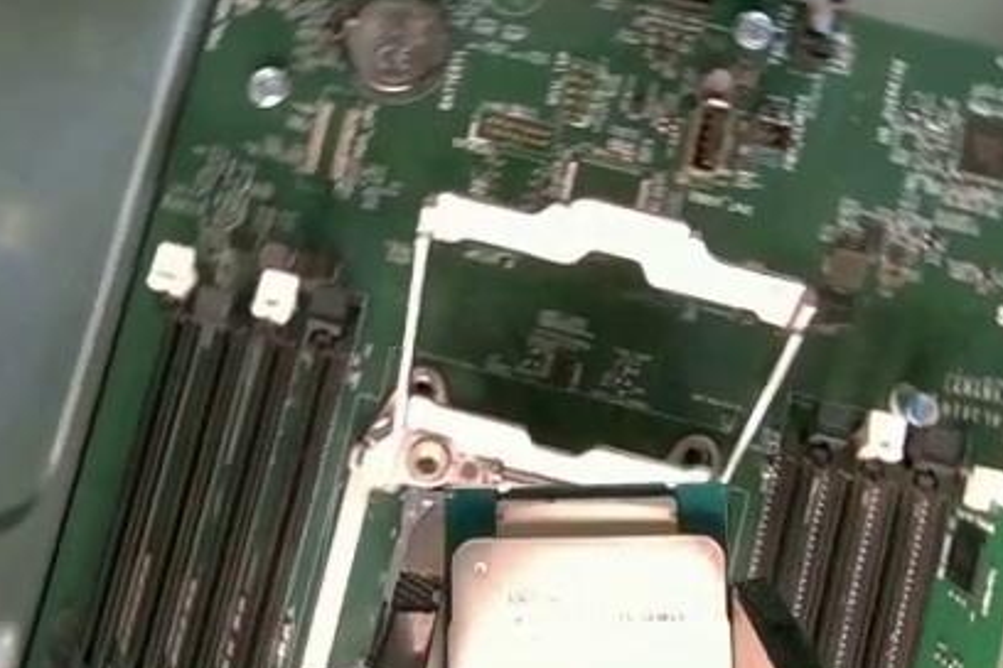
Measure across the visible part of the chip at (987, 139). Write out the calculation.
Real span ≈ 1.3 cm
Edges: (983, 176), (990, 115)
Span in the image = √((990 − 983)² + (176 − 115)²) = 61 px
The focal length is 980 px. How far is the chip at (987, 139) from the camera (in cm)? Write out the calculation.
Distance from the camera = focal length × real span ÷ span in the image = 980 × 1.3 ÷ 61 = 20.9 cm
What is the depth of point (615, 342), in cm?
19.6
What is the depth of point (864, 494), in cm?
18.7
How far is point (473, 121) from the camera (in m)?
0.201
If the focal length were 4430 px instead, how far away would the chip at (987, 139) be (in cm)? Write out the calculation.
Distance from the camera = focal length × real span ÷ span in the image = 4430 × 1.3 ÷ 61 = 94.4 cm
